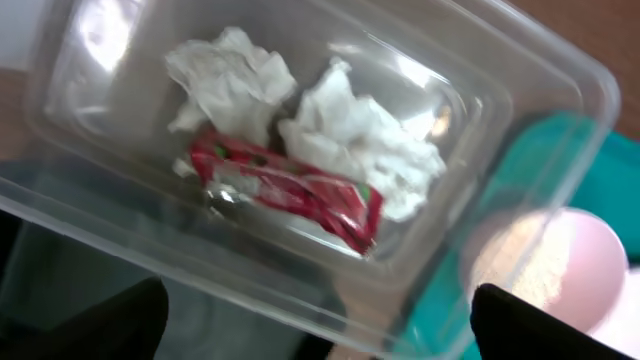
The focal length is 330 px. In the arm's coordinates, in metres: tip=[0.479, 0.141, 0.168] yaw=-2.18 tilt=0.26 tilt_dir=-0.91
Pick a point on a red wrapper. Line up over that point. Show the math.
Red wrapper: pixel (278, 181)
Spot straight below the gripper: (304, 192)
Error right in the image ≈ -0.018 m
Error up in the image ≈ 0.006 m
Image right, in the arm's axes = (cos(yaw), sin(yaw)) = (cos(-2.18), sin(-2.18)) = (-0.572, -0.820)
Image up, in the arm's axes = (-sin(yaw), cos(yaw)) = (0.820, -0.572)
Move = error right × image right + error up × image up = -0.018 × (-0.572, -0.820) + 0.006 × (0.820, -0.572) = (0.015, 0.011) m
New position = tip + move = (0.479, 0.141) + (0.015, 0.011) = (0.494, 0.152) m
Distance to move = √(0.015² + 0.011²) = 0.019 m
Lined up before the move (within 0.02 m)? 0.019 < 0.02, so yes
